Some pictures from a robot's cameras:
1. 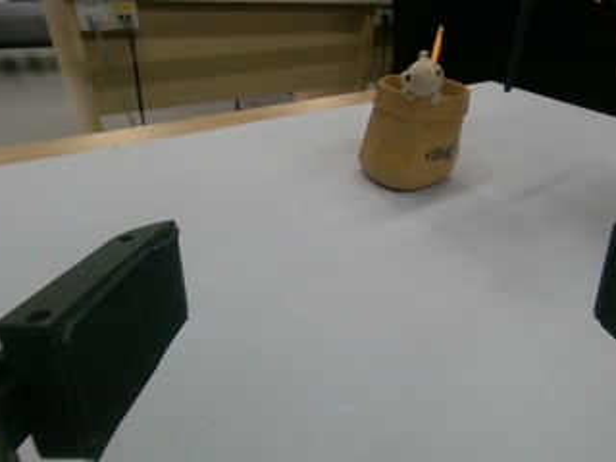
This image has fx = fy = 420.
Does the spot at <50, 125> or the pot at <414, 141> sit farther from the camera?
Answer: the spot at <50, 125>
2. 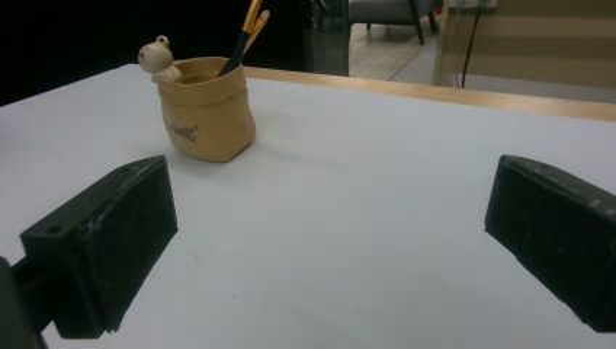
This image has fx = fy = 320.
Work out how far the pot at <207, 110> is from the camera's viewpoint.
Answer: 26.3 cm
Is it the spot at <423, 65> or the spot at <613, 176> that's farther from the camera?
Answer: the spot at <423, 65>
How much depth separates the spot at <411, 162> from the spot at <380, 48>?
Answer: 279.4 cm
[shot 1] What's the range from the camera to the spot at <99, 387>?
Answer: 6.7 cm
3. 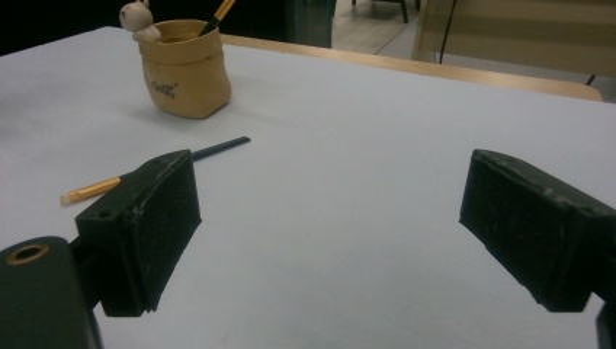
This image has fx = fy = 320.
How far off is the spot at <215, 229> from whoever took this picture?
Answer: 20.8 cm
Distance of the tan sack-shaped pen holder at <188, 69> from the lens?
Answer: 28.8 cm
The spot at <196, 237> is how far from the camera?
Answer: 20.3 cm
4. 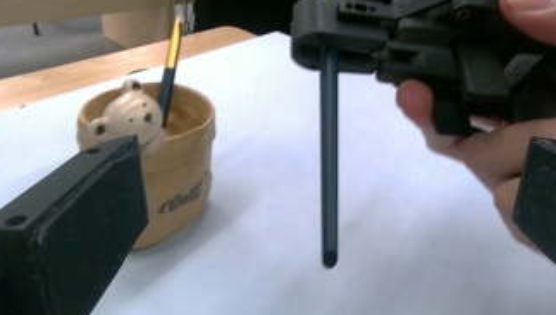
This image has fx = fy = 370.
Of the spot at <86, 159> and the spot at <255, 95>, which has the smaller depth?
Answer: the spot at <86, 159>
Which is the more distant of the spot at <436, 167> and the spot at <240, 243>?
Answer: the spot at <436, 167>
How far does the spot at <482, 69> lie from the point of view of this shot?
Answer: 14.2 cm
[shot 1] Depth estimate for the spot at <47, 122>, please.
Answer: 233.6 cm
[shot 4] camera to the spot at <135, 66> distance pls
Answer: 48.2 cm
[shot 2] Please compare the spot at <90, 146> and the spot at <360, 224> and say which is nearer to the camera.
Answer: the spot at <360, 224>
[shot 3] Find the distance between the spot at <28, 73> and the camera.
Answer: 43.6 cm
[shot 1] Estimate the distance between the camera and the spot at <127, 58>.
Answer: 144.5 cm
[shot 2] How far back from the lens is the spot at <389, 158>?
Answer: 27.9 cm
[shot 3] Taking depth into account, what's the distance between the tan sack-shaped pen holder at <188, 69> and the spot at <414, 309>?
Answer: 26.5 cm
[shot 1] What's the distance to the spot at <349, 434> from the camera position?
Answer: 16.6 cm
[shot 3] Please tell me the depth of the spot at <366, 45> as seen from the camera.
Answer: 259.4 cm
